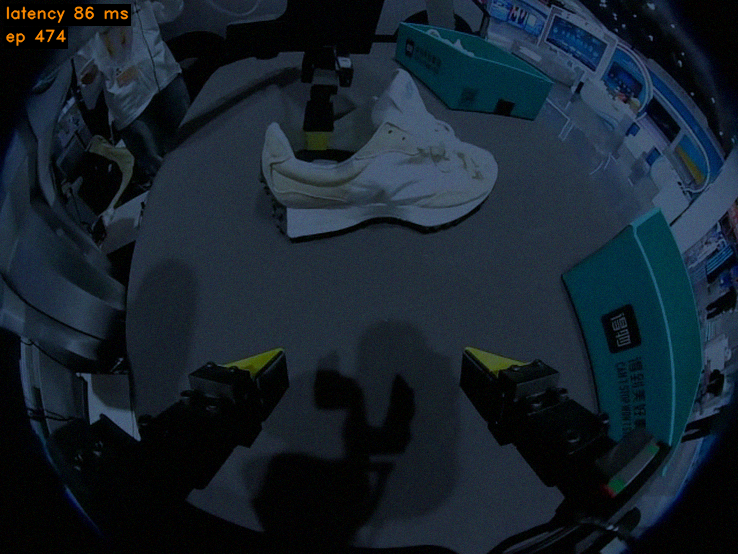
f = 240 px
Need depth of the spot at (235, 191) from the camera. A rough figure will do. About 298 mm
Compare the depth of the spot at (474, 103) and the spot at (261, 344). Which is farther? The spot at (474, 103)
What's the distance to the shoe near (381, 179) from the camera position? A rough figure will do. About 213 mm
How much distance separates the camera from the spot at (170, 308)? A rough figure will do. About 221 mm
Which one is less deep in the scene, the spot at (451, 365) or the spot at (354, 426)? The spot at (354, 426)
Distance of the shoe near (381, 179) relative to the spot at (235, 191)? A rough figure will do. About 221 mm
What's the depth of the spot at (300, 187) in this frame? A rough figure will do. About 208 mm
